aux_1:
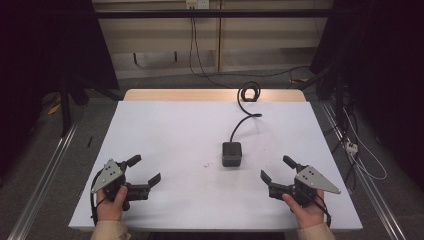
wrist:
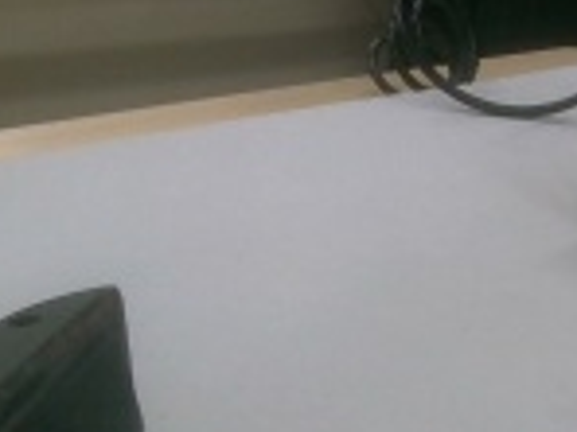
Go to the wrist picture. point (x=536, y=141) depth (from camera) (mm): 470
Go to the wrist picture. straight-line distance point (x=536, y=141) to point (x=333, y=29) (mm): 1463
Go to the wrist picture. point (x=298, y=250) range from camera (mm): 348
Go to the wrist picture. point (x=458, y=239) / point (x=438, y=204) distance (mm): 37
